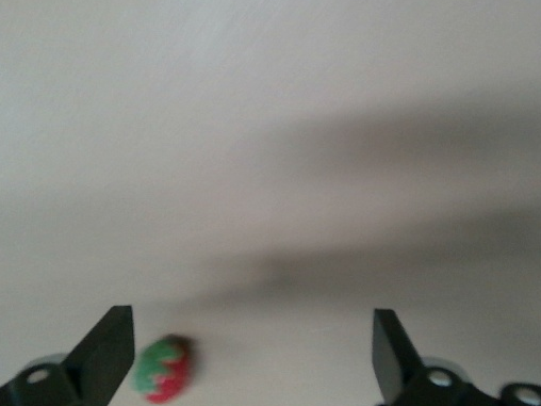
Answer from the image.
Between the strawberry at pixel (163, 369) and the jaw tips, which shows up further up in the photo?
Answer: the jaw tips
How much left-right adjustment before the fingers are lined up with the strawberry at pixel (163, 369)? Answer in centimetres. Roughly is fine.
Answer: left: 6cm
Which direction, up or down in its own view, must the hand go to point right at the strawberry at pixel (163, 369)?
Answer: down
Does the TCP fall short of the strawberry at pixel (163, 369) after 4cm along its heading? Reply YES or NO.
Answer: YES
